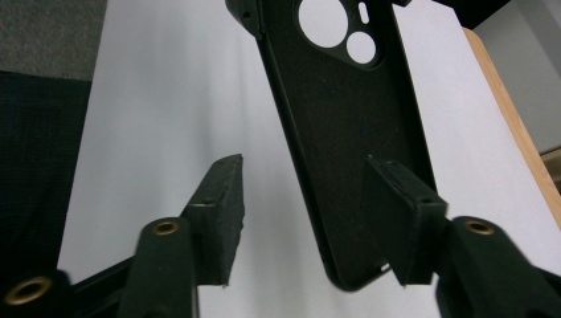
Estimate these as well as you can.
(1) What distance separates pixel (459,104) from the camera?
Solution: about 38.0 centimeters
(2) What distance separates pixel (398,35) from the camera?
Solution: about 15.6 centimeters
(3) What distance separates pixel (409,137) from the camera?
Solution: about 16.2 centimeters
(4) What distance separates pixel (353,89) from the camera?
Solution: about 15.4 centimeters
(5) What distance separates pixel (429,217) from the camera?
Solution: about 7.0 centimeters
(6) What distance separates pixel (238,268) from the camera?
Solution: about 18.9 centimeters
